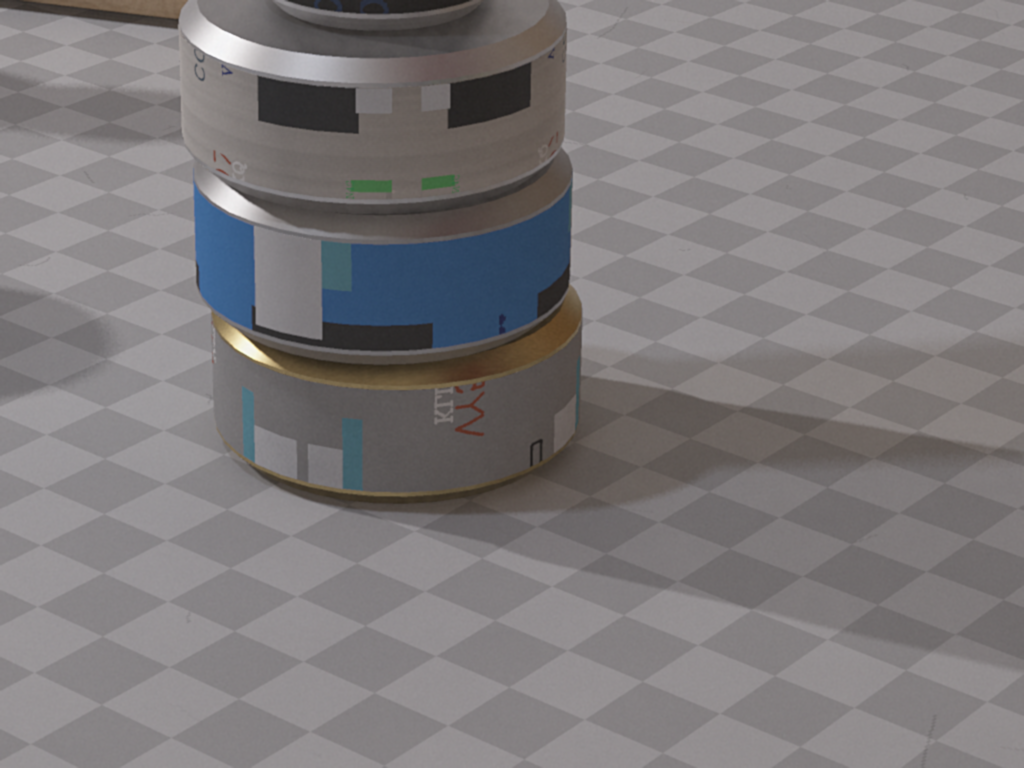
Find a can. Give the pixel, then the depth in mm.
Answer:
(372, 104), 664 mm

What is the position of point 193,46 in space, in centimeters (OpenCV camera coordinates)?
(-6.8, -7.2, 68.3)

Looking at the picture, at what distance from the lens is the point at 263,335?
27.36 inches

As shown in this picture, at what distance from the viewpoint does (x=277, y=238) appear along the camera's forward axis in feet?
2.238

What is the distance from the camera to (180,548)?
69.0 centimetres

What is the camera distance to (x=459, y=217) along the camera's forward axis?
0.681 m

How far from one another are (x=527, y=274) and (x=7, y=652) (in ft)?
0.460

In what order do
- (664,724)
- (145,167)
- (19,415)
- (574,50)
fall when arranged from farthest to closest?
(574,50) > (145,167) > (19,415) > (664,724)

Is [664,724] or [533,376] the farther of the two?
[533,376]

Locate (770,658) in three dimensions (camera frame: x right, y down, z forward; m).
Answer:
(0.053, 0.056, 0.651)

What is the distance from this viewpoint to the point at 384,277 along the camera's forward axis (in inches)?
26.77

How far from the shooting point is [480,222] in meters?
0.683

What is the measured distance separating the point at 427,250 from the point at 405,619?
0.259 ft

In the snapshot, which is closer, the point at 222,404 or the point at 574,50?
the point at 222,404

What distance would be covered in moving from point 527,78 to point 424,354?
0.209ft

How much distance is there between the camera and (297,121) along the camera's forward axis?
0.668 metres

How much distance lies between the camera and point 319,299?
68.4 centimetres

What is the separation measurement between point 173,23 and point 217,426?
0.980 feet
